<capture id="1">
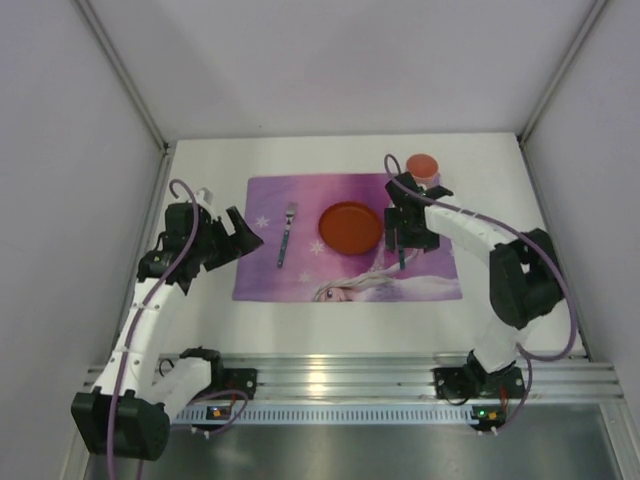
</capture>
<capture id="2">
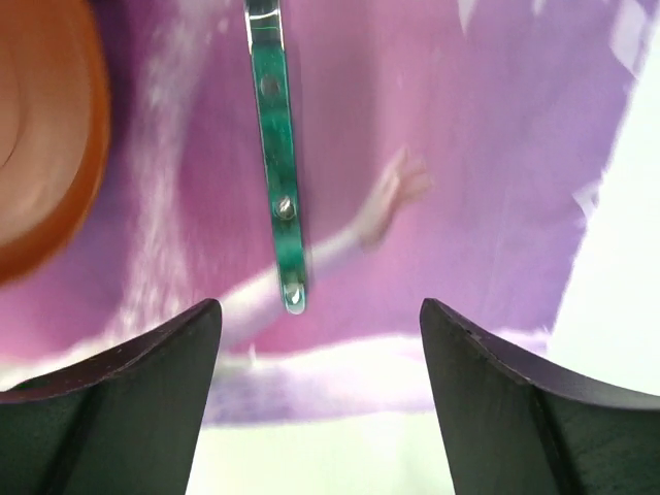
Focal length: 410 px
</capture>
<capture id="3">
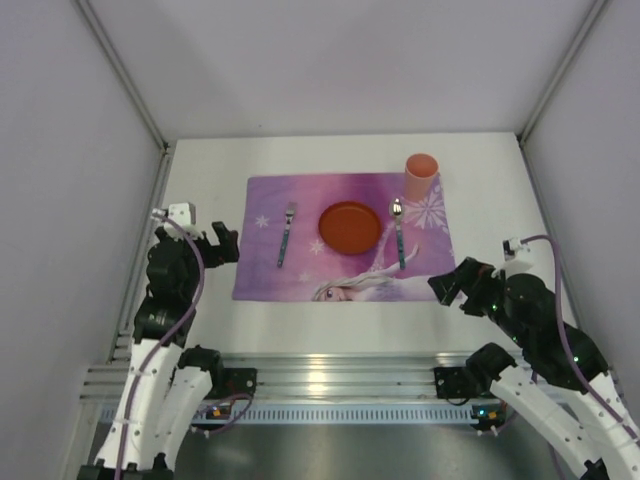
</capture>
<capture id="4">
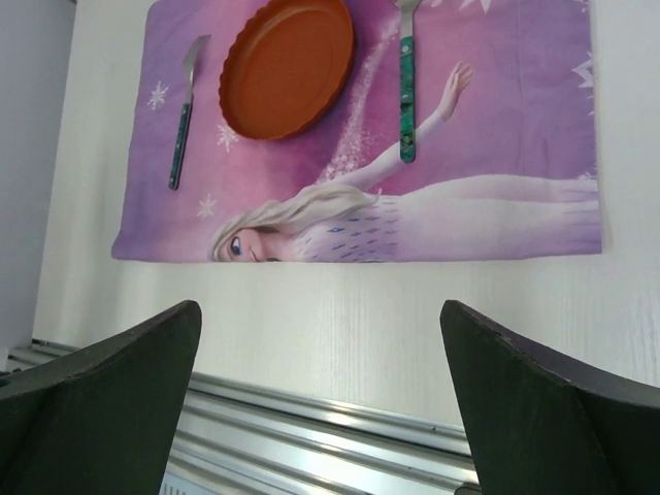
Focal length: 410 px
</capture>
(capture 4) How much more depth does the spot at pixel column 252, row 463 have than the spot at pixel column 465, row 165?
About 8.3 cm
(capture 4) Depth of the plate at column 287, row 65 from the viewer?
About 44.2 cm
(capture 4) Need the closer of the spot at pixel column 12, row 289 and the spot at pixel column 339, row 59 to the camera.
The spot at pixel column 339, row 59
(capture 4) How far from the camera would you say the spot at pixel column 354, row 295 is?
About 36.8 cm
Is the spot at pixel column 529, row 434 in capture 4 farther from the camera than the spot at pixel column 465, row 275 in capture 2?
No
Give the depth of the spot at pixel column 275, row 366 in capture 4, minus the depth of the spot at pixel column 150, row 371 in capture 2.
31.6 cm
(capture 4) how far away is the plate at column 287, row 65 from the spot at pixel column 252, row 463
About 42.2 cm
